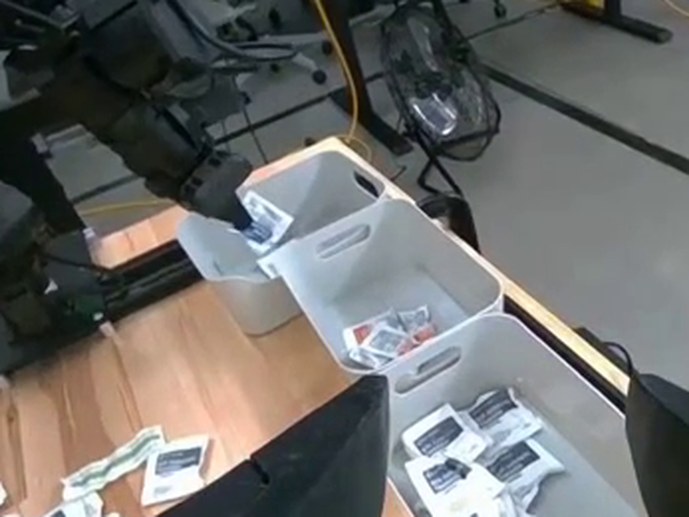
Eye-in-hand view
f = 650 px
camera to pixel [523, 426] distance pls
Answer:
Pixel [523, 426] lies at roughly 46.3 cm from the camera.
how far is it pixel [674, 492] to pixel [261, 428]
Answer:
Pixel [261, 428] lies at a distance from pixel [674, 492] of about 49.6 cm.
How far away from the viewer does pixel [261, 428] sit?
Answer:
From where the picture was taken, pixel [261, 428] is about 55.0 cm away.
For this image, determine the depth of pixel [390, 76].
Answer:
Pixel [390, 76] appears at a camera distance of 219.8 cm.
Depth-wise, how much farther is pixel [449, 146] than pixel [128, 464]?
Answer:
Taking pixel [128, 464] as the reference, pixel [449, 146] is farther away by 165.8 cm.
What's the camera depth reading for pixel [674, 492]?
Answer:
The distance from the camera to pixel [674, 492] is 7.9 cm.
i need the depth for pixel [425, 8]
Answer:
The camera sees pixel [425, 8] at a depth of 239.0 cm.
